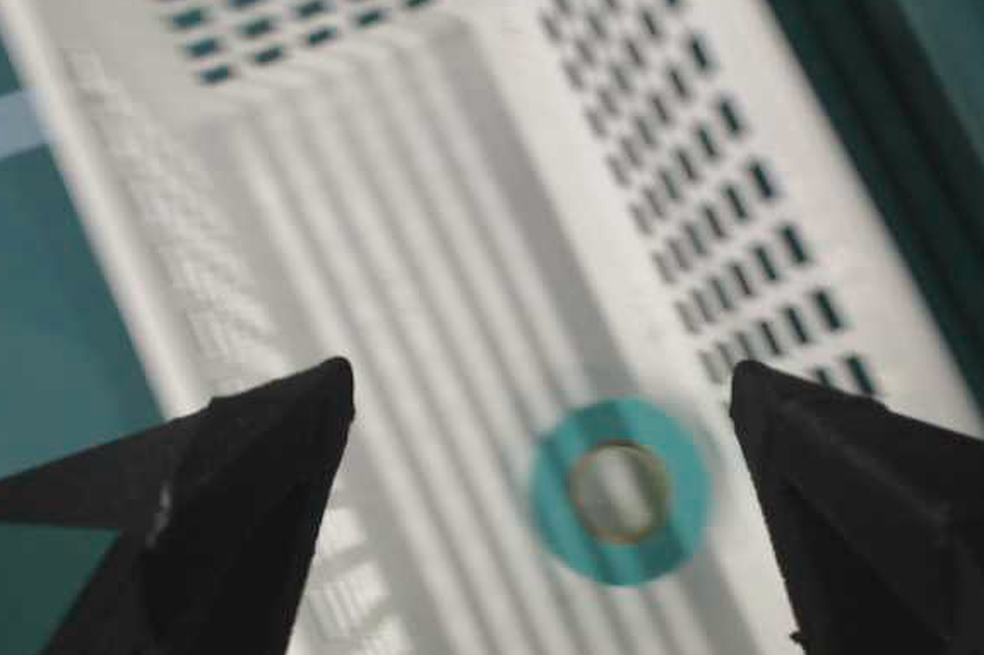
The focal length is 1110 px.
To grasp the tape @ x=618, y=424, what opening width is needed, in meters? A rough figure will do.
~0.05 m
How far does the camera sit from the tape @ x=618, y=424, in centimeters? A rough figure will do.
~32 cm
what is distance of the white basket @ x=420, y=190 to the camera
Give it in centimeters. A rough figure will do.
~34 cm
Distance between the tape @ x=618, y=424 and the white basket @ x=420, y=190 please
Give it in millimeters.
~93 mm
